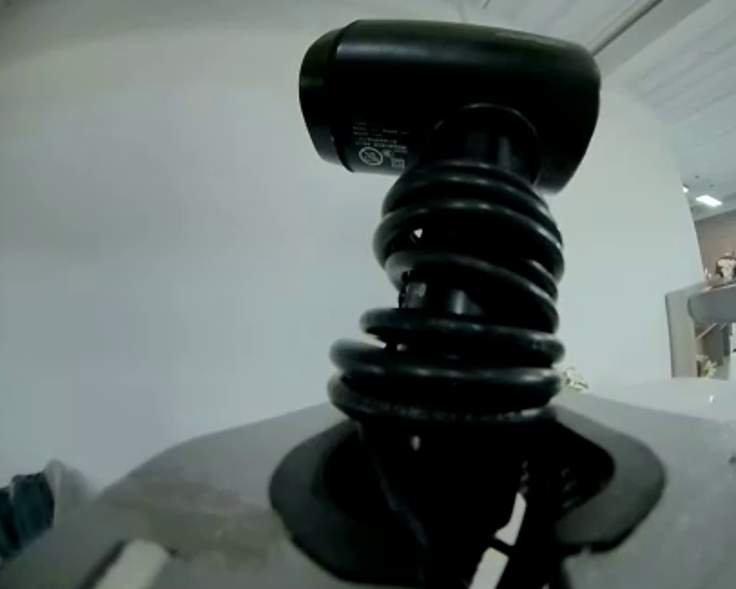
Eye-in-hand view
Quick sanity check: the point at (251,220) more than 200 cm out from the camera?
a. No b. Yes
a. No
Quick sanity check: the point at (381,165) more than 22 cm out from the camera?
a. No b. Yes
a. No
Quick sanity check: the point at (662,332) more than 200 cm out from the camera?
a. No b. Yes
a. No
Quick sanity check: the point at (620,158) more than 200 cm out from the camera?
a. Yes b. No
b. No
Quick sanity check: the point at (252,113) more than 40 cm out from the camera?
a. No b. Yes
b. Yes
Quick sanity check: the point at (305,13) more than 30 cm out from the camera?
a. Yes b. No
a. Yes
